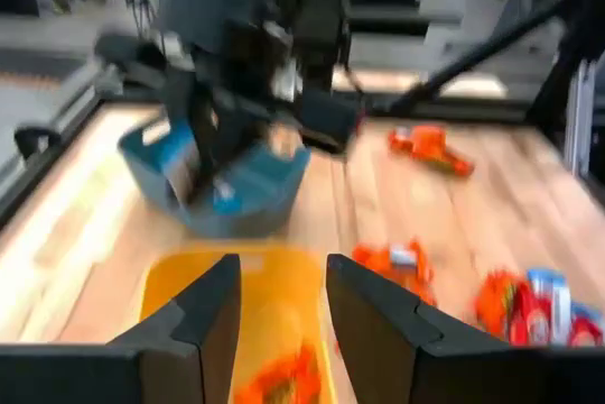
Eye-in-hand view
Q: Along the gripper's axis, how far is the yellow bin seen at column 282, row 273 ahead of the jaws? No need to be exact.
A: 0.18 meters.
